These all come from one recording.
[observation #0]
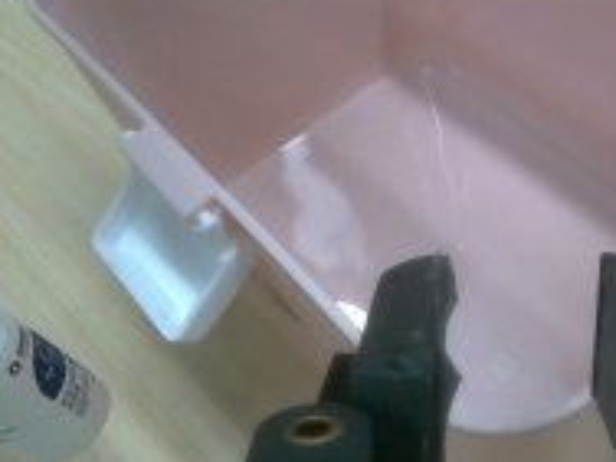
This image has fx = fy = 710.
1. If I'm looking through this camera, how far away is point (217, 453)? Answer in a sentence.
Seen from the camera, point (217, 453) lies at a depth of 27.1 centimetres.
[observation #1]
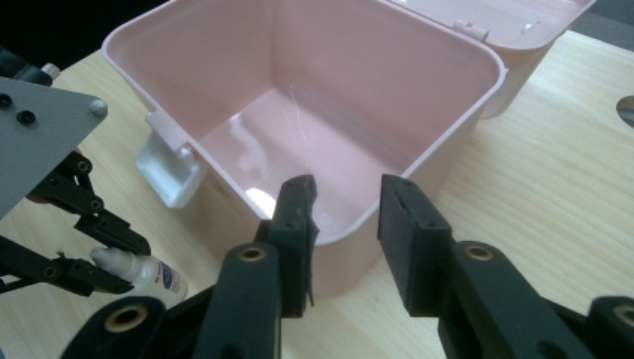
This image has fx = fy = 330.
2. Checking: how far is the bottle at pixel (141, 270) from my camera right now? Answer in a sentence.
From the lens, the bottle at pixel (141, 270) is about 20.2 centimetres away.
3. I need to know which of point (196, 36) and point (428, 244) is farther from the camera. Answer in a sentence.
For point (196, 36) versus point (428, 244), the deeper object is point (196, 36).
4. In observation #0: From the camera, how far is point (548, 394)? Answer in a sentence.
The camera is separated from point (548, 394) by 24.8 centimetres.
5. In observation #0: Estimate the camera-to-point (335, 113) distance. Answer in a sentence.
From where the picture was taken, point (335, 113) is about 35.3 centimetres away.
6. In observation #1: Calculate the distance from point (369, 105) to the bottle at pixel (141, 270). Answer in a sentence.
A string stretched from point (369, 105) to the bottle at pixel (141, 270) would measure 22.0 centimetres.
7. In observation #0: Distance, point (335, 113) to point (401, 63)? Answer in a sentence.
The vector from point (335, 113) to point (401, 63) has a length of 4.2 centimetres.
